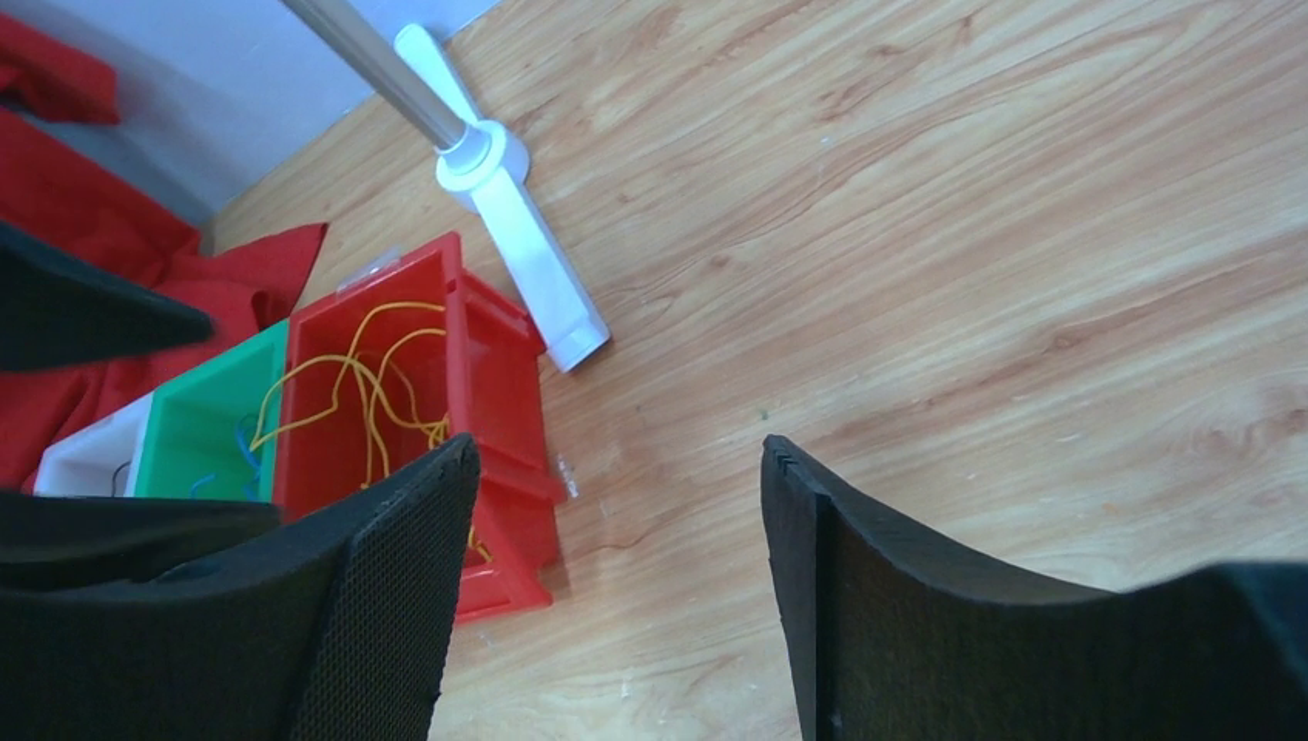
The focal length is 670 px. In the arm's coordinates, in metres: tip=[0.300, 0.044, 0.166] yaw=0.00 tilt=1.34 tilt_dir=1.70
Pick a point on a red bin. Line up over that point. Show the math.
Red bin: at (469, 369)
Spot straight below the gripper: (805, 556)
Error right in the image ≈ -0.126 m
Error up in the image ≈ 0.080 m
Image right, in the arm's axes = (cos(yaw), sin(yaw)) = (cos(0.00), sin(0.00)) = (1.000, 0.000)
Image up, in the arm's axes = (-sin(yaw), cos(yaw)) = (0.000, 1.000)
Move = error right × image right + error up × image up = -0.126 × (1.000, 0.000) + 0.080 × (0.000, 1.000) = (-0.126, 0.080) m
Target = tip + move = (0.300, 0.044) + (-0.126, 0.080) = (0.174, 0.124) m
Distance to move = √((-0.126)² + 0.080²) = 0.149 m
Lined up before moving (within 0.02 m)? 0.149 ≥ 0.02, so no
